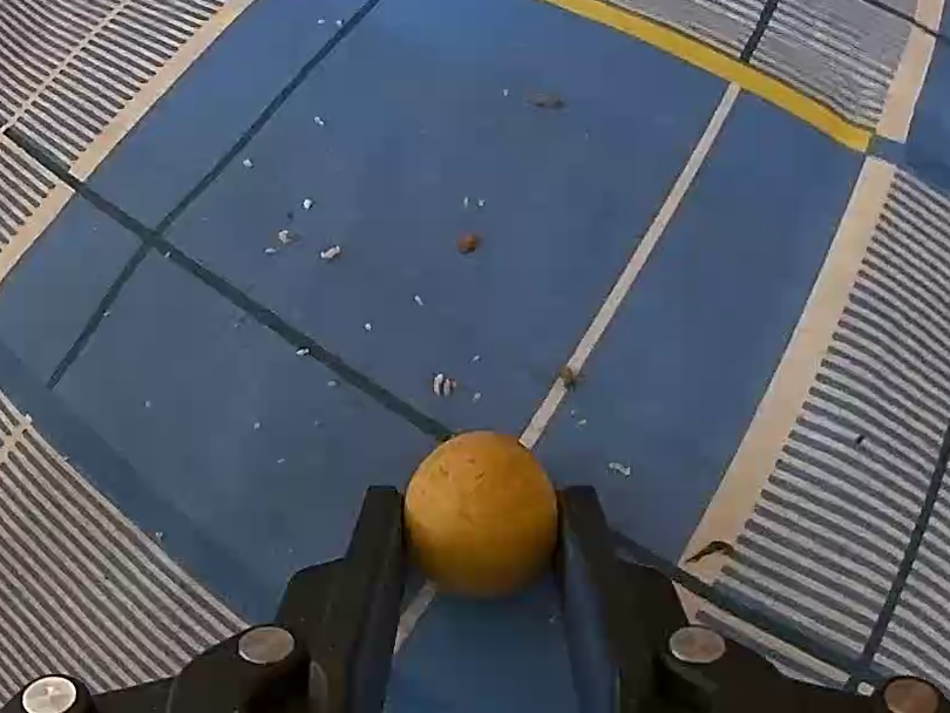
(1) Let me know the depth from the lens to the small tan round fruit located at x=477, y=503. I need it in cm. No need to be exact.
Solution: 11 centimeters, roughly.
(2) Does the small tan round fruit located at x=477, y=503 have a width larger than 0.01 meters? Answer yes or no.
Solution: Yes
